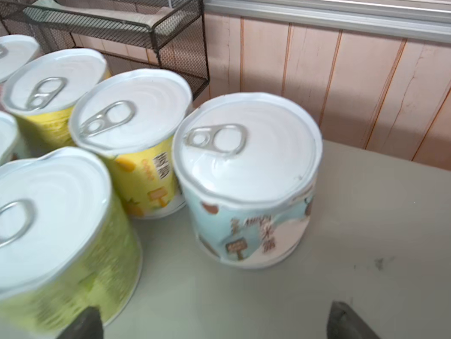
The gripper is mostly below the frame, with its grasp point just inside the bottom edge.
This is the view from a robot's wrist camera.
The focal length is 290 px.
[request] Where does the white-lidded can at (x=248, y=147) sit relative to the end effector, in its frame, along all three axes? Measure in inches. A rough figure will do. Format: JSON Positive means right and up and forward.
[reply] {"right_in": 1, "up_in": 1, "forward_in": 3}
